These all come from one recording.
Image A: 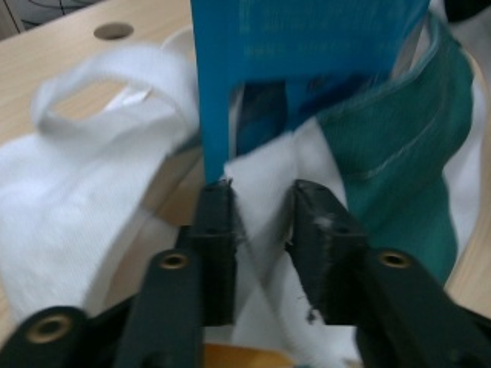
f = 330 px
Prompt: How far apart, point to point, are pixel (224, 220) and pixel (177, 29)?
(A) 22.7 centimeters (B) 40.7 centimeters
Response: B

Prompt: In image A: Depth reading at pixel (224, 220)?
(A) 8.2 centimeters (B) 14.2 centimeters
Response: A

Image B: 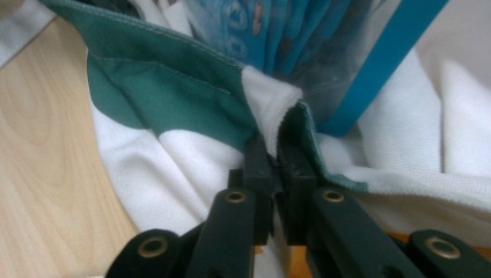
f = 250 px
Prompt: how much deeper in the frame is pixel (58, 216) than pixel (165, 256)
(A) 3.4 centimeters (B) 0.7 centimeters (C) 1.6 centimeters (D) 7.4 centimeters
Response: D

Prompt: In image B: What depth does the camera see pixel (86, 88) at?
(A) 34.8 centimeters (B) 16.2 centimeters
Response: B

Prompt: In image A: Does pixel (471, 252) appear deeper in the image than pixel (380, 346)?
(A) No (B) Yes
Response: B

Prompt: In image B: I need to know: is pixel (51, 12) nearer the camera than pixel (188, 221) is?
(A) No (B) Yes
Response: A

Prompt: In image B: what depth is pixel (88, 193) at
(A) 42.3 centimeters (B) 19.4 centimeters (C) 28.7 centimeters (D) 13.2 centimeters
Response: D

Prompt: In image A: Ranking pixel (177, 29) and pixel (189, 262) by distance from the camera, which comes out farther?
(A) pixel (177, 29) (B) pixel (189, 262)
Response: A

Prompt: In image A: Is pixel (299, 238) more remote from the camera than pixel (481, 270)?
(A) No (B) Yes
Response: A

